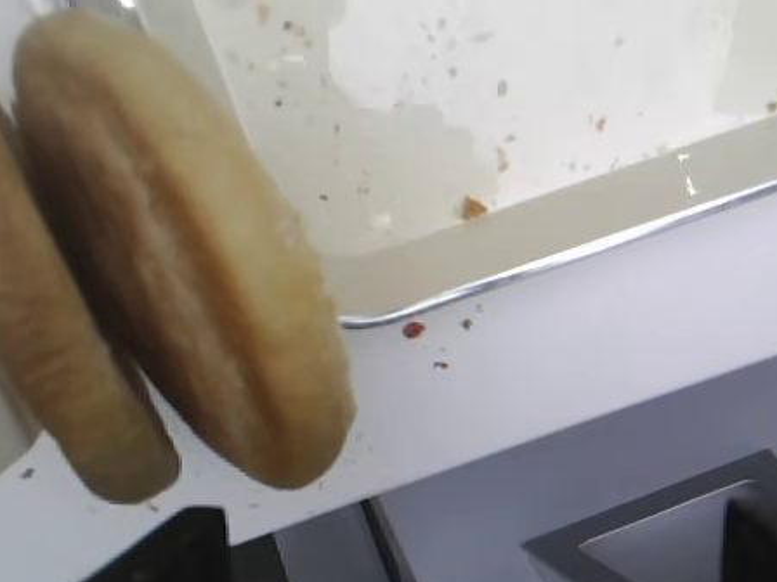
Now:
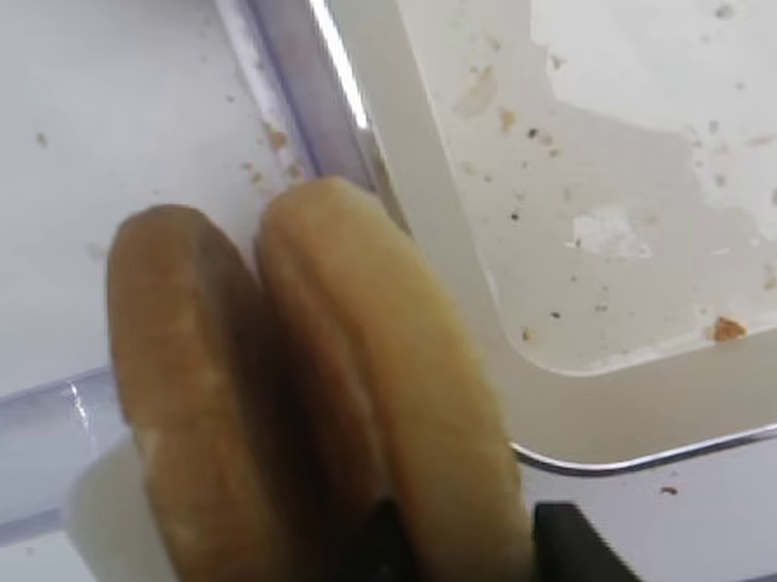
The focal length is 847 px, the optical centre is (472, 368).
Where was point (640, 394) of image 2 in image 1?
[403, 263]
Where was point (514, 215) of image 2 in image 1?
[277, 102]
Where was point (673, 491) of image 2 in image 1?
[444, 365]
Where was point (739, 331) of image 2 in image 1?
[482, 209]
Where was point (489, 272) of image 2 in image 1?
[260, 157]
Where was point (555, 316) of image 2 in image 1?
[323, 198]
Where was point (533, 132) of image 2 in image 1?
[288, 24]
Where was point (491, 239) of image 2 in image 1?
[259, 125]
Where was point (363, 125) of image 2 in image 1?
[128, 6]
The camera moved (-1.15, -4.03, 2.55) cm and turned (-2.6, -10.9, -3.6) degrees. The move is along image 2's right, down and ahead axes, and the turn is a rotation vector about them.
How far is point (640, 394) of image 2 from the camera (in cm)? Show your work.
In image 1: (403, 263)
Lens distortion: small
Without the rotation = (403, 263) rotated by (2.6, 10.9, 3.6) degrees = (573, 224)
Disparity in y = 224 - 394 = -170 px
Pixels from centre = 224 - 368 = -144 px
Depth = (focal length * move down - pixels from centre * move ahead) / disparity = (847 * (-4.03) - (-144) * 2.55) / (-170) = (-3413.41 - (-367.2)) / (-170) = -3046.21 / (-170) = 17.9 cm
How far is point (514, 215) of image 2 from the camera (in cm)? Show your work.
In image 1: (277, 102)
Lens distortion: small
Without the rotation = (277, 102) rotated by (2.6, 10.9, 3.6) degrees = (458, 59)
Disparity in y = 59 - 215 = -156 px
Pixels from centre = 59 - 368 = -309 px
Depth = (focal length * move down - pixels from centre * move ahead) / disparity = (847 * (-4.03) - (-309) * 2.55) / (-156) = (-3413.41 - (-787.95)) / (-156) = -2625.46 / (-156) = 16.8 cm
